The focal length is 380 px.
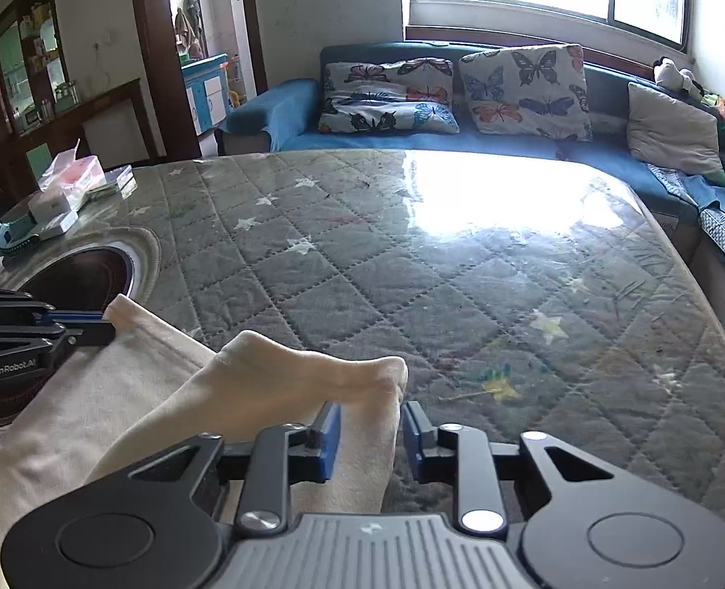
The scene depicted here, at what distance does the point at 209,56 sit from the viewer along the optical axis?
9.626 ft

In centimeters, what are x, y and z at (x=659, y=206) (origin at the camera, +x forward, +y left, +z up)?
(105.6, -109.8, 35.3)

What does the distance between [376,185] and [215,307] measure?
20.5 cm

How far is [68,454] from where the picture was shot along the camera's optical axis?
160mm

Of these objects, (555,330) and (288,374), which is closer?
(288,374)

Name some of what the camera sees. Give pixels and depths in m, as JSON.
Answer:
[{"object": "blue sofa", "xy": [498, 138], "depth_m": 1.388}, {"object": "garment", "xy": [319, 368], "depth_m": 0.163}]

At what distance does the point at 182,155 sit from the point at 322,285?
2415 mm

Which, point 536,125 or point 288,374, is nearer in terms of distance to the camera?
point 288,374

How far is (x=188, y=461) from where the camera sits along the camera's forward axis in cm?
7.7

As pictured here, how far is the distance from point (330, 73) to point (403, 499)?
179.6 centimetres

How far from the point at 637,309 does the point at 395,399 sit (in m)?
0.200

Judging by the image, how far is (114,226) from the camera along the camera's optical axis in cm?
37.8

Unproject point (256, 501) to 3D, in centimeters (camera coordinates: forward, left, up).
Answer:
(6.0, 2.0, -3.8)

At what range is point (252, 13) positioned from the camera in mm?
1505

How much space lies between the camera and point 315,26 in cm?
154.4

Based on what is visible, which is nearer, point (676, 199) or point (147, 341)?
point (147, 341)

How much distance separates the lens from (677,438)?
0.144 metres

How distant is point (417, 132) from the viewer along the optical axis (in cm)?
142.3
